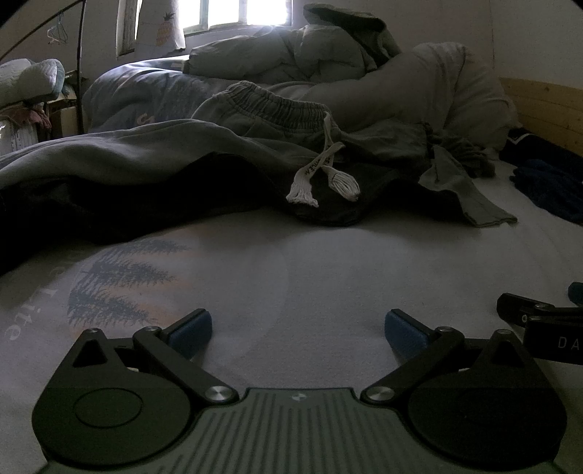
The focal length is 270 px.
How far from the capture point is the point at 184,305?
14.8cm

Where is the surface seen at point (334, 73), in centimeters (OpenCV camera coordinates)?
(8.2, -47.5, 60.4)

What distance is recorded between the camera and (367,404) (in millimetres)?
60

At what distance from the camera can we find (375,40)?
0.554 meters

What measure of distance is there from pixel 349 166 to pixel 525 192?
1.187ft

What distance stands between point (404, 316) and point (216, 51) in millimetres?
783

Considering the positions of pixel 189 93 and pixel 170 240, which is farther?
pixel 189 93

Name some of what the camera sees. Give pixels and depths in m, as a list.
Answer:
- printed bed sheet (291,276): 0.173 m
- white drawstring (344,185): 0.264 m

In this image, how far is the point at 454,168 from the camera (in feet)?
1.167

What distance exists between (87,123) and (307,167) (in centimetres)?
91.7

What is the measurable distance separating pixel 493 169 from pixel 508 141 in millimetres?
461

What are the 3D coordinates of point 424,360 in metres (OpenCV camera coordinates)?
(0.038, 0.033, 0.074)

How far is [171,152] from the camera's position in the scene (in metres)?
0.253

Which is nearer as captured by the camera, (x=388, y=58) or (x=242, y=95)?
(x=242, y=95)

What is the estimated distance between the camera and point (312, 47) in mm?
553

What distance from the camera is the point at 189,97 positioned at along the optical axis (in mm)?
550

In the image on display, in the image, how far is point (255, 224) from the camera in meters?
0.227

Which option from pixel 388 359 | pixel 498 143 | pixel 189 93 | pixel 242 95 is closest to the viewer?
pixel 388 359
